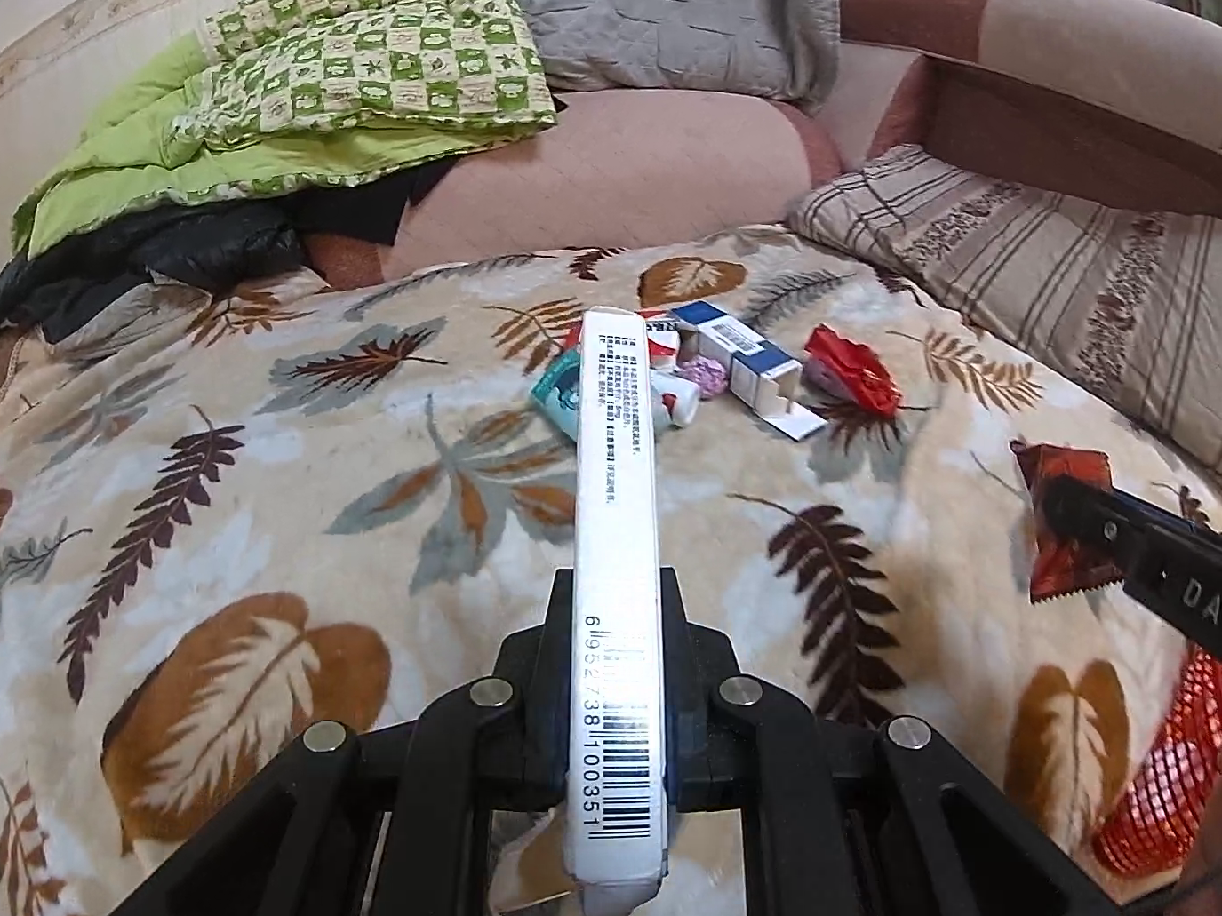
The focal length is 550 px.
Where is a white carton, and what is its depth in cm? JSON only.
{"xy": [617, 808], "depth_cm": 6.4}
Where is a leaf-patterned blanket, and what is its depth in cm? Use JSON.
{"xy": [207, 528], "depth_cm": 24.2}
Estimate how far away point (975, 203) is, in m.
0.587
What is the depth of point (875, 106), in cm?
69.8
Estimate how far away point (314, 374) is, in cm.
37.8
